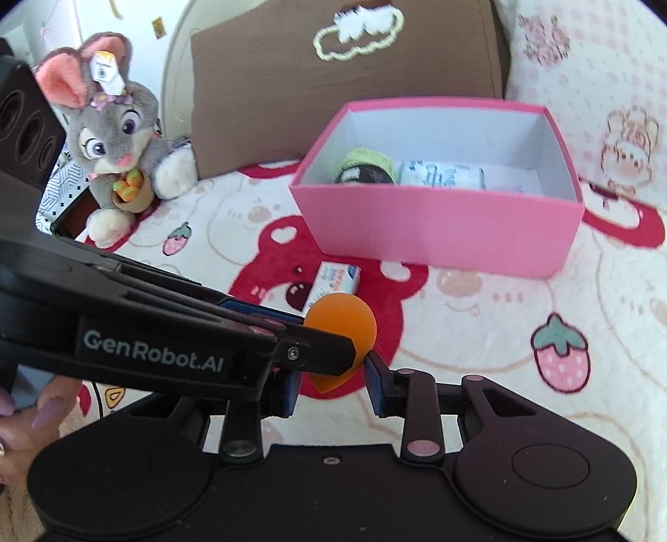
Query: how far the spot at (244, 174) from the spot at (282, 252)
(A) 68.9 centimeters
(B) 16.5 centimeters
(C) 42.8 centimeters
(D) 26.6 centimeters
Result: D
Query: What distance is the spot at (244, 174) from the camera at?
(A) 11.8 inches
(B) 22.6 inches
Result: B
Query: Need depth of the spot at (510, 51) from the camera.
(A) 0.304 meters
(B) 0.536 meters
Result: A
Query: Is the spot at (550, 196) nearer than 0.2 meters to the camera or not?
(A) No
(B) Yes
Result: A
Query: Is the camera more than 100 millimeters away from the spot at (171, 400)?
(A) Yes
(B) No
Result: B
